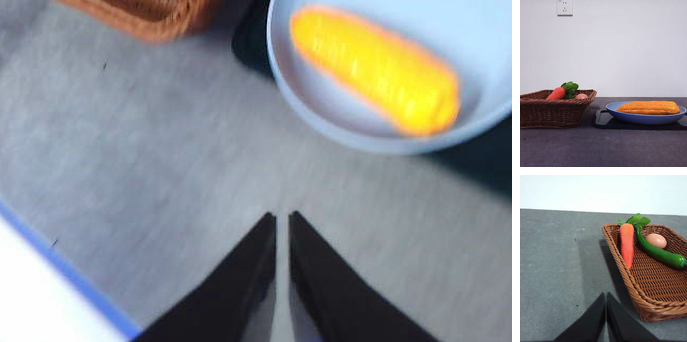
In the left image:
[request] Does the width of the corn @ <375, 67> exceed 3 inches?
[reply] no
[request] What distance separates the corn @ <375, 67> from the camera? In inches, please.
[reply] 12.0
